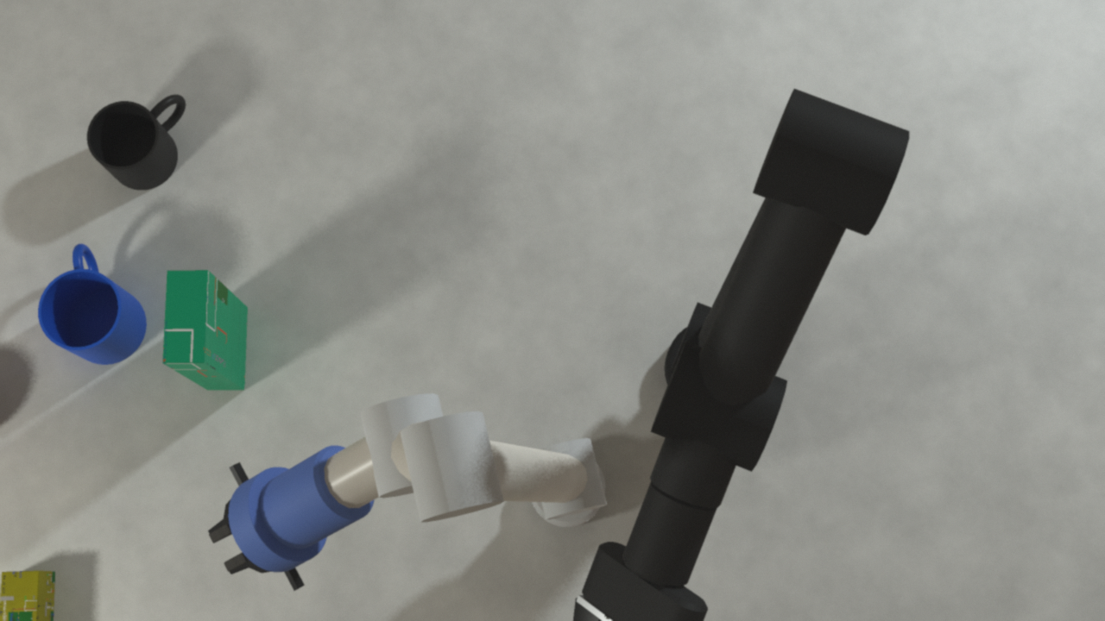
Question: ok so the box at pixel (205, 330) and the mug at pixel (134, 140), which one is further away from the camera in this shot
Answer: The mug.

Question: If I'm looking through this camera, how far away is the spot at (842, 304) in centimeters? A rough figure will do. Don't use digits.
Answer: One hundred fifty centimetres.

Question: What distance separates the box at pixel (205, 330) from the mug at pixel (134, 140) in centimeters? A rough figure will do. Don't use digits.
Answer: Thirty-three centimetres.

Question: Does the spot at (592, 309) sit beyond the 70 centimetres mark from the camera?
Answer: Yes.

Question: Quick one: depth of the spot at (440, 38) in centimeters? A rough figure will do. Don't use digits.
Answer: One hundred fifty-six centimetres.

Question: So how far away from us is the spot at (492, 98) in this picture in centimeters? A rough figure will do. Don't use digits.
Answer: One hundred fifty-five centimetres.

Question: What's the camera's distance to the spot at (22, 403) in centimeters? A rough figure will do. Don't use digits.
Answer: One hundred forty-eight centimetres.

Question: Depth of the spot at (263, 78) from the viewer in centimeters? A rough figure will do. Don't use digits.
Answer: One hundred fifty-five centimetres.

